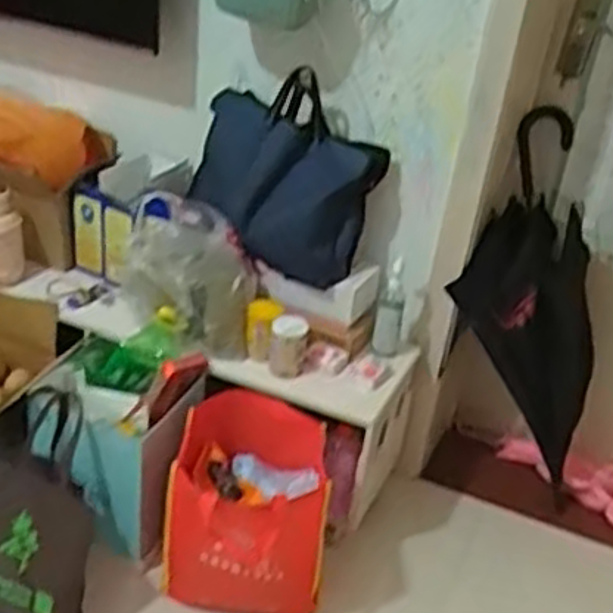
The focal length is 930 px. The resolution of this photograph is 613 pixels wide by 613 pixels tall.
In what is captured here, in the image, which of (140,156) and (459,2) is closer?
(459,2)

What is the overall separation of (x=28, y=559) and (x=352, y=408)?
2.052 ft

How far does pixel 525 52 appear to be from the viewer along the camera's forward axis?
5.481ft

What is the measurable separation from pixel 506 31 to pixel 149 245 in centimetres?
72.3

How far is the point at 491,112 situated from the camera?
1679 millimetres

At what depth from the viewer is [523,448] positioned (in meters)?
2.16

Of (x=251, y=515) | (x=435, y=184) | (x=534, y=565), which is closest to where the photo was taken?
(x=251, y=515)

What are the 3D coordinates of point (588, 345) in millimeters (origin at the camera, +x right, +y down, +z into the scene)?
(592, 83, 1955)

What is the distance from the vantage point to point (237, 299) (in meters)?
1.72

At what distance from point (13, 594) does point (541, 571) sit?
3.664ft

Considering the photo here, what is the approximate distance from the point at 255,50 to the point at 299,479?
0.77 m

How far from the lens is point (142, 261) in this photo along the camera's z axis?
175.4 cm

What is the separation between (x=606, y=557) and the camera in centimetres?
203.3

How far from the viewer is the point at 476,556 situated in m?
1.95

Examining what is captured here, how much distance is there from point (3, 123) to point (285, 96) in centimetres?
53.3

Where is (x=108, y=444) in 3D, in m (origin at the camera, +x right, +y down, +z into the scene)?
(-0.347, 0.241, 1.618)

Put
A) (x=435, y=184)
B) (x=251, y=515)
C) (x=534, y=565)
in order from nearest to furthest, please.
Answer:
(x=251, y=515) < (x=435, y=184) < (x=534, y=565)

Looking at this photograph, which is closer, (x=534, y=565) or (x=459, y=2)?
(x=459, y=2)

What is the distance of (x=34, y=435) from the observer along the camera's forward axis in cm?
161.0

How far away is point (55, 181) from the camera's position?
5.875ft

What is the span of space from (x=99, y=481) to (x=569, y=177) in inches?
42.69

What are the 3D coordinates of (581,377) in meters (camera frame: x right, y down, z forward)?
(0.583, 0.152, 1.972)
